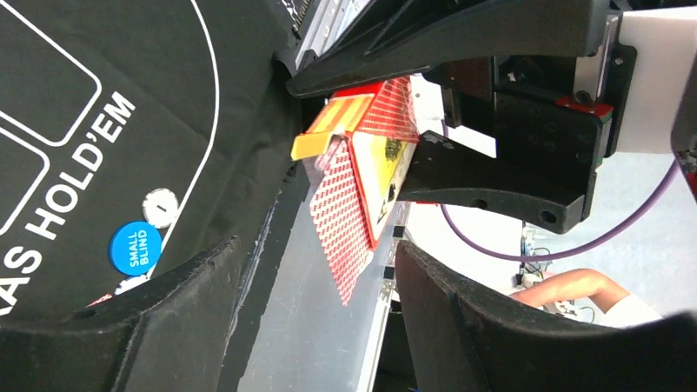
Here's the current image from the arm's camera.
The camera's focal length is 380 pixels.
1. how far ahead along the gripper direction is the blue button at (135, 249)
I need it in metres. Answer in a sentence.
Projected onto the approach axis, the distance from the fingertips to the blue button at (135, 249) comes to 0.104 metres.
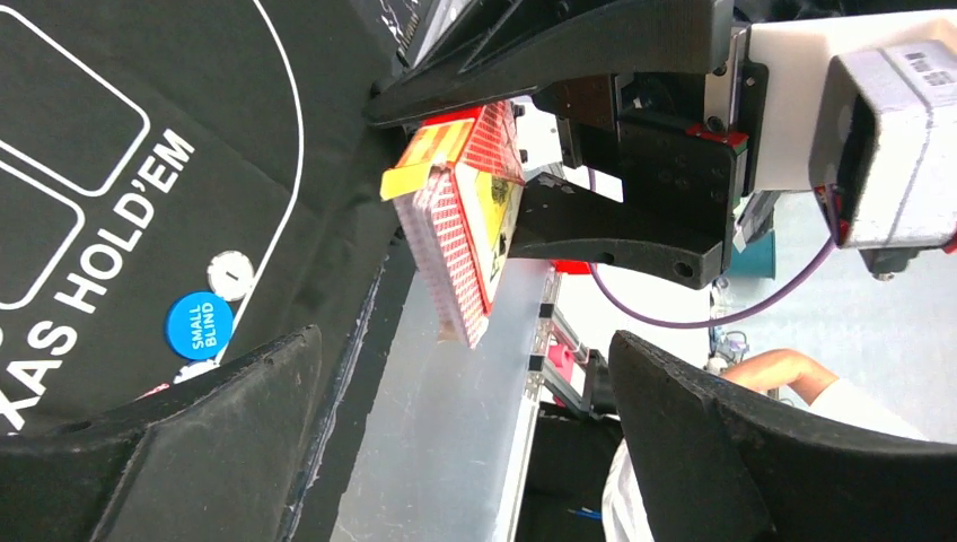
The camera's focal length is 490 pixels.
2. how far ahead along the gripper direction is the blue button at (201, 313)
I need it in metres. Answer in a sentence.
Projected onto the approach axis, the distance from the fingertips to the blue button at (201, 313) comes to 0.127 metres.
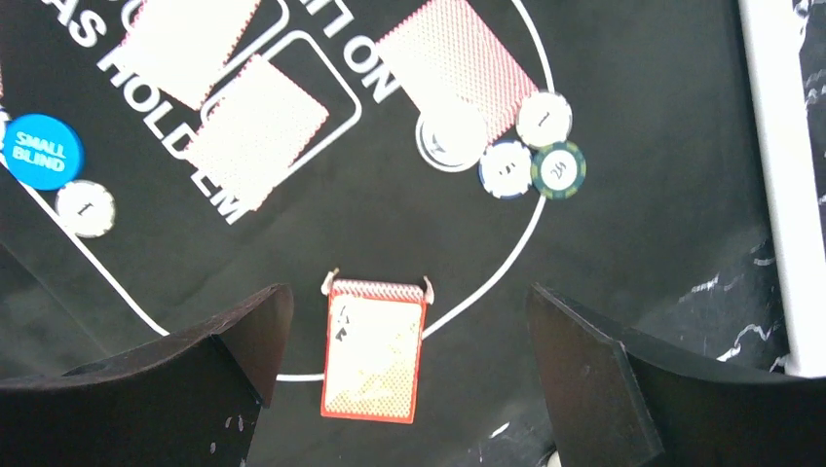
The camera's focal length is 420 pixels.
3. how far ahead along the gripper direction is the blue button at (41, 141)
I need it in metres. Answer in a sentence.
Projected onto the approach axis, the distance from the fingertips to the blue button at (41, 141) comes to 0.153 metres.
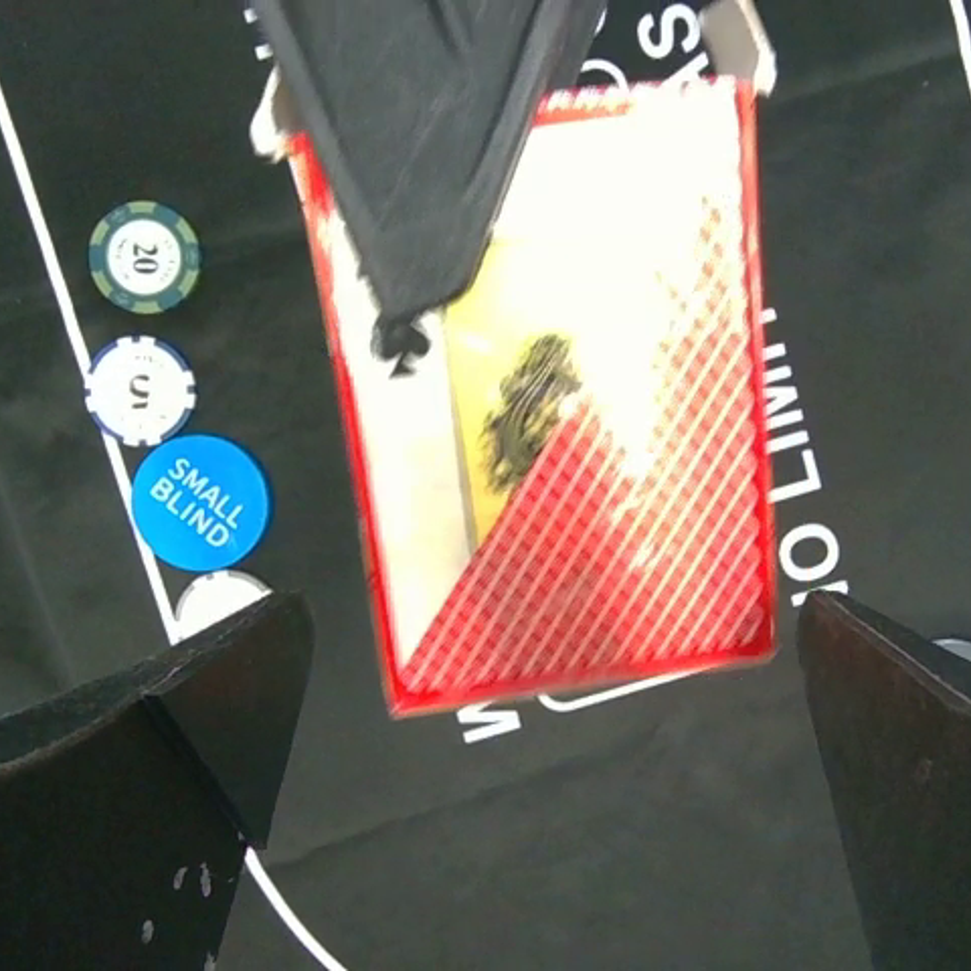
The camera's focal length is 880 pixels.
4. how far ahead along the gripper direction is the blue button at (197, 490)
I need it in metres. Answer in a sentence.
Projected onto the approach axis, the distance from the fingertips to the blue button at (197, 490) comes to 0.127 metres.
